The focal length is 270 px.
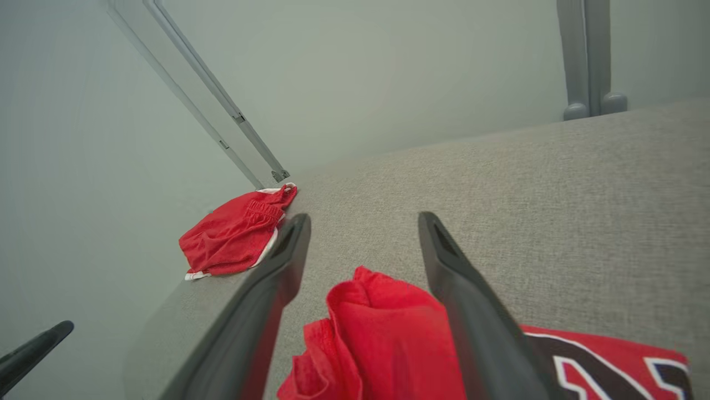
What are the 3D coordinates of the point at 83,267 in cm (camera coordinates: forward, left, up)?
(59.7, 62.4, -15.9)

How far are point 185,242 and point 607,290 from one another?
1.693 ft

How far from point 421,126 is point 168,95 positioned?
0.740 m

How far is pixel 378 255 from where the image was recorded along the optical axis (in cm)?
26.9

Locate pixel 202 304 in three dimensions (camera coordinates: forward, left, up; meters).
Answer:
(0.375, 0.213, -0.148)

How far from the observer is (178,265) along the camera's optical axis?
75.8 cm

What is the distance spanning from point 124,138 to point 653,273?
3.183 feet

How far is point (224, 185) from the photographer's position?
2.948ft

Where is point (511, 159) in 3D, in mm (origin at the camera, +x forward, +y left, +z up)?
(288, -165, 41)

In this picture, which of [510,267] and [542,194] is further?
[542,194]

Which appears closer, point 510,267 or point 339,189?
point 510,267

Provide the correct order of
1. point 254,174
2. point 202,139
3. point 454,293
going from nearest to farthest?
1. point 454,293
2. point 202,139
3. point 254,174

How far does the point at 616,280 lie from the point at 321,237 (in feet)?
0.886

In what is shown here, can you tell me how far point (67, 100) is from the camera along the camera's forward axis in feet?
1.986

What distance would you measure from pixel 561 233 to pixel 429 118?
520 mm

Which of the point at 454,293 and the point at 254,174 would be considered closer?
the point at 454,293

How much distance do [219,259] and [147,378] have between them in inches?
6.64

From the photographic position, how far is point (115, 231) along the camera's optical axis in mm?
654

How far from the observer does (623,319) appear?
14.2cm

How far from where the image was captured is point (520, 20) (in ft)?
1.536

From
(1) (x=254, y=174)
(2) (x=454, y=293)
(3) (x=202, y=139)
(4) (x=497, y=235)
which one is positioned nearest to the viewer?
(2) (x=454, y=293)

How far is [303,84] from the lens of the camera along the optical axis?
29.68 inches

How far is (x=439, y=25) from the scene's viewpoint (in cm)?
52.5
